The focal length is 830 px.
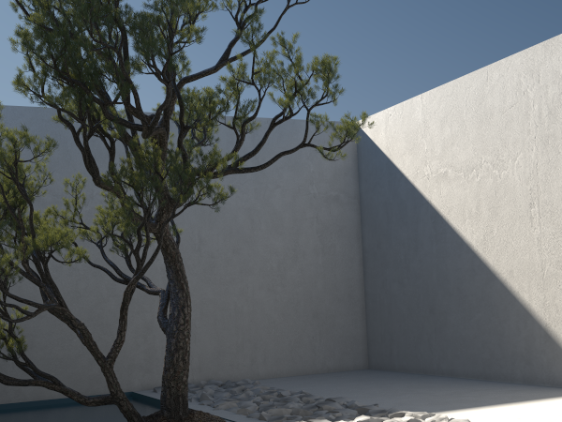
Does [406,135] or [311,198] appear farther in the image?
[311,198]

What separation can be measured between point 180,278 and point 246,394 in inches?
83.8

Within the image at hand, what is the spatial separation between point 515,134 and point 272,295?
10.0 ft

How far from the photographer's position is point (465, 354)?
299 inches

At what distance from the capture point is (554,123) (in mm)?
6672

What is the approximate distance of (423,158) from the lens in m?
8.24

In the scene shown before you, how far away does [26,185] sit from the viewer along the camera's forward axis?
17.8ft

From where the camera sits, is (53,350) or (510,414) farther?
(53,350)

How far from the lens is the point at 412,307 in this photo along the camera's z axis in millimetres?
8369

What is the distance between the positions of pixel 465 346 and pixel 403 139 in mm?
2246

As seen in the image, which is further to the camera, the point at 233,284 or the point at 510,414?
the point at 233,284

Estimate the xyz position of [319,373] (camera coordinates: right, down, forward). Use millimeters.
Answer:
(423, 1756, 8849)

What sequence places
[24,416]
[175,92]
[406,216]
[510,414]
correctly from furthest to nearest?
[406,216], [24,416], [510,414], [175,92]

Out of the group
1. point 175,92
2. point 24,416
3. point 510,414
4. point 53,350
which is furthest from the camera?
point 53,350

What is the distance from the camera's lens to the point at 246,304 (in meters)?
8.59

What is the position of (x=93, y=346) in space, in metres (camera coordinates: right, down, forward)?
(-1.13, 0.81, 4.92)

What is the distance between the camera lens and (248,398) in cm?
674

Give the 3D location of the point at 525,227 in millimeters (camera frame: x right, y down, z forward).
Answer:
(2031, 140, 6926)

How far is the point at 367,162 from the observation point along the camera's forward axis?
9.18m

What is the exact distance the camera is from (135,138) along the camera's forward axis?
15.9 ft

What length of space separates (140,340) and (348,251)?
2558mm

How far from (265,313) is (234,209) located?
1135 mm

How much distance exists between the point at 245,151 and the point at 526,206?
10.2ft
